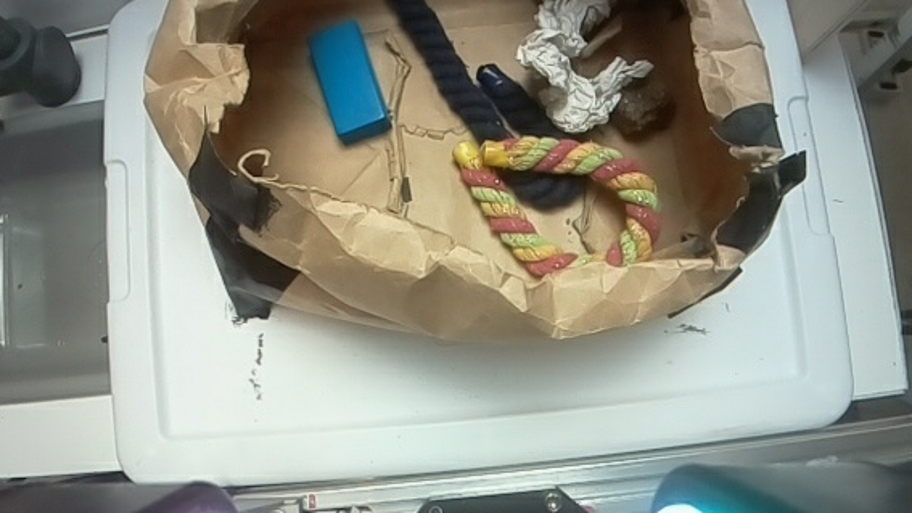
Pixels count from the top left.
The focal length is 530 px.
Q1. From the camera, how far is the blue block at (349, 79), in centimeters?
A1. 29.3 cm

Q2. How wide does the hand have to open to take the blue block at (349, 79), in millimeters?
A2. 32 mm

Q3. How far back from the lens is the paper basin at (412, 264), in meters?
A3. 0.195 m

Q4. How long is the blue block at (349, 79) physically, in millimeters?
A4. 69 mm

